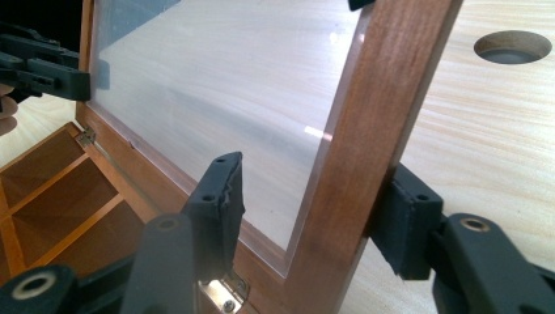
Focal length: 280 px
Measure the spot at pixel (58,229) to the spot at pixel (536,177), straight line. Give it in millimetres. 297
Measure the spot at pixel (220,199) to the spot at pixel (221,172), straight line. Give it in millimetres. 15
Measure the spot at pixel (115,278) to the spot at pixel (119,51), straight line. Give it in millimetres. 191
which is deeper the spot at pixel (536,177) or the spot at pixel (115,278) spot at pixel (536,177)
